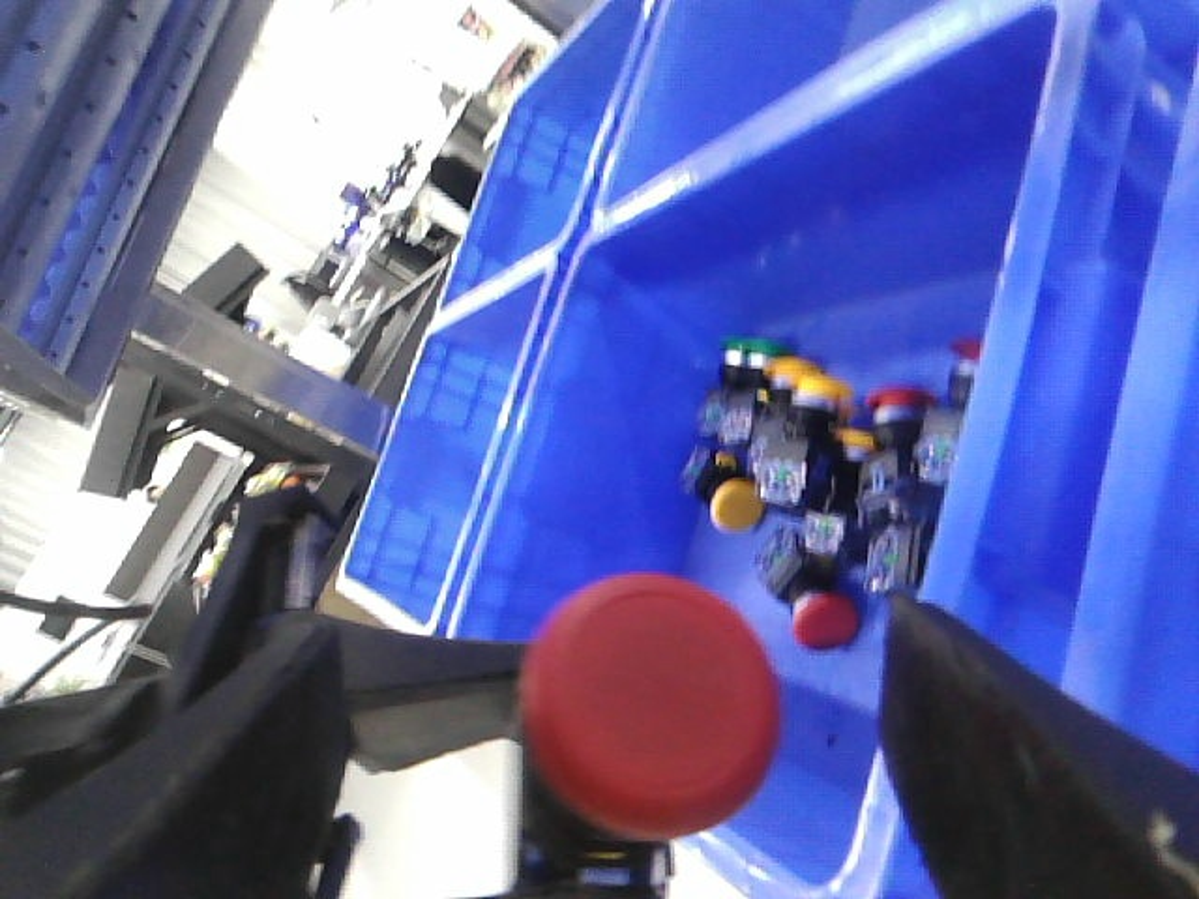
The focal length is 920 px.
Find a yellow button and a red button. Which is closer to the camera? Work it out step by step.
Yellow button: pixel (735, 506), depth ≈ 62.4 cm
Red button: pixel (647, 678), depth ≈ 14.1 cm
Depths: 14.1 < 62.4
Answer: red button
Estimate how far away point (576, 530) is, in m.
0.661
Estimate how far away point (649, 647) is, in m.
0.144
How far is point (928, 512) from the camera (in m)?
0.480
